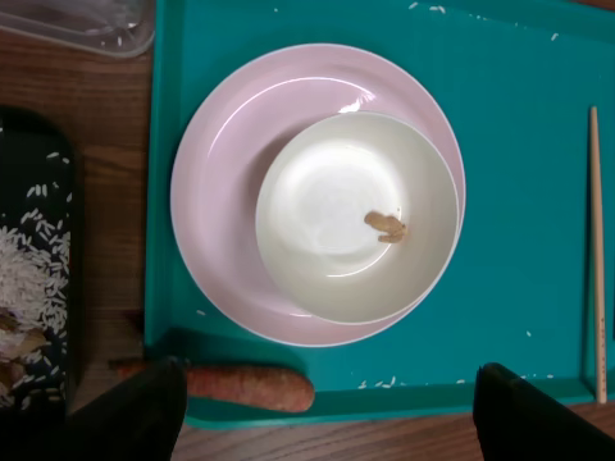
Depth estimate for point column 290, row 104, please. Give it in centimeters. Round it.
around 26 centimeters

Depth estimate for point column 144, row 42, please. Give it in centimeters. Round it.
around 24 centimeters

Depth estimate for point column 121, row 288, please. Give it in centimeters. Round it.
around 26 centimeters

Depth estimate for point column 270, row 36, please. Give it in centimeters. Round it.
around 26 centimeters

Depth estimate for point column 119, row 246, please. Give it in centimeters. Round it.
around 26 centimeters

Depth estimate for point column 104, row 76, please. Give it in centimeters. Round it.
around 25 centimeters

